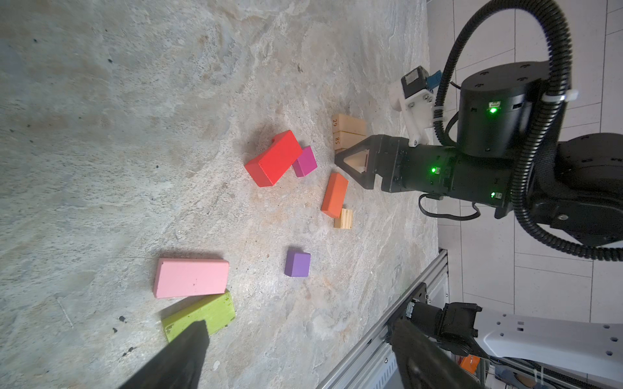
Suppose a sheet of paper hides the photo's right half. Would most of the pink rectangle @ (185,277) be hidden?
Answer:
no
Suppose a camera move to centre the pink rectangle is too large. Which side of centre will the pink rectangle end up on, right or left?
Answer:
right
